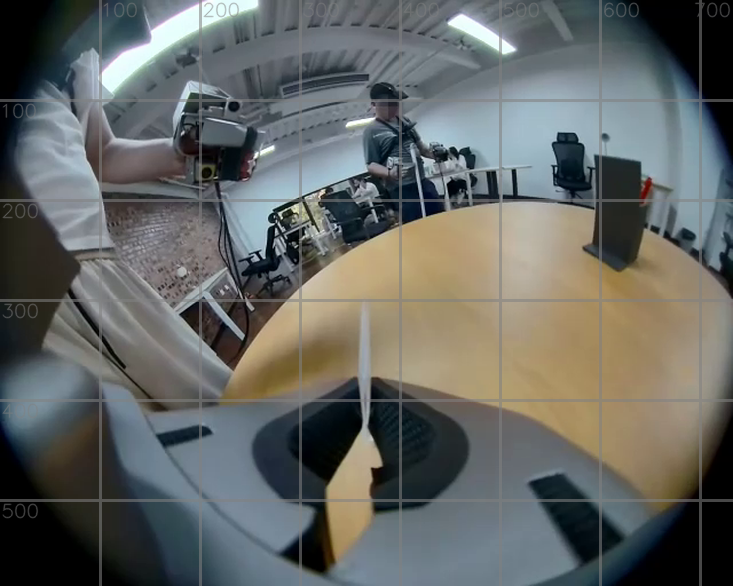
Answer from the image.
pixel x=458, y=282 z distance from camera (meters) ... 0.23
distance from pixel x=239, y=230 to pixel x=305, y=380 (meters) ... 5.41
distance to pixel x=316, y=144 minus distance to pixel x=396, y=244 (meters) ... 3.06
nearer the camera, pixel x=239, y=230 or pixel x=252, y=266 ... pixel x=252, y=266
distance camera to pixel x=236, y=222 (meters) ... 3.84
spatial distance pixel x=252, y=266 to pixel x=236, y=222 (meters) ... 2.61
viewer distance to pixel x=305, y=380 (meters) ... 0.18
